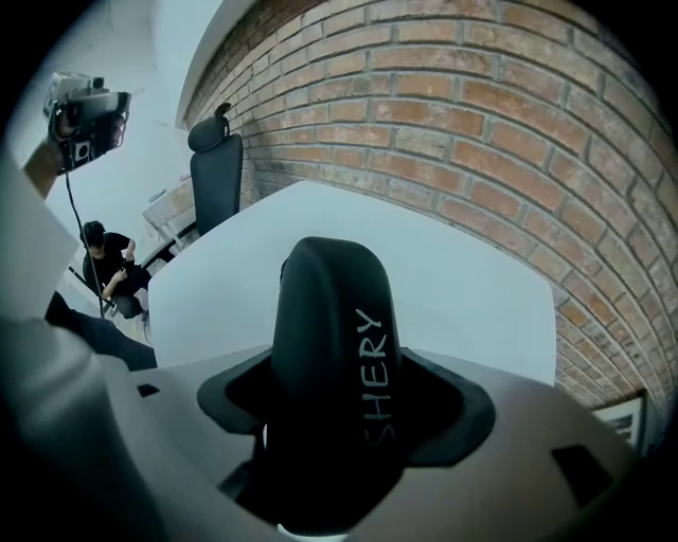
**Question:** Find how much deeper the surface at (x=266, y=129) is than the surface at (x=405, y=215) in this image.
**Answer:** 12.9 cm.

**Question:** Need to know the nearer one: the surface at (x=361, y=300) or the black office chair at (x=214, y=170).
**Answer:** The surface at (x=361, y=300).

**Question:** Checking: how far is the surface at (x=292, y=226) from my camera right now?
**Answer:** 35.5 cm.

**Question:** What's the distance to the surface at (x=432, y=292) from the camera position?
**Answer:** 22.6 cm.

